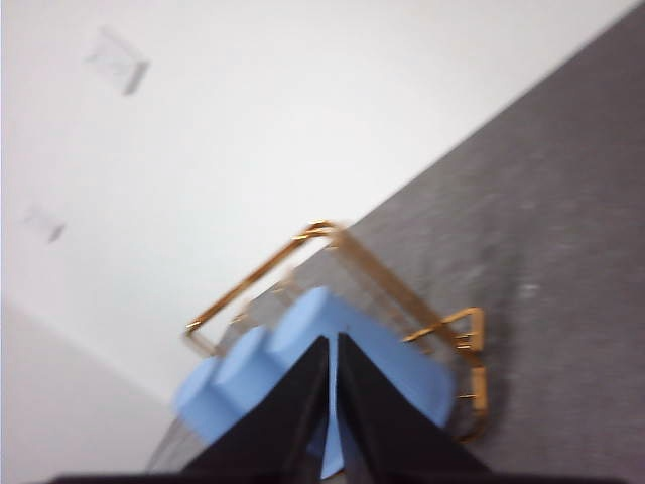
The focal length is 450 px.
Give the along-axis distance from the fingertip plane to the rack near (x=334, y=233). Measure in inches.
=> Approximately 8.0 in.
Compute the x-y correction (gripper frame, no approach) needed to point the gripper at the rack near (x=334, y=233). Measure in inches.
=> 0.1 in right, then 1.6 in down.
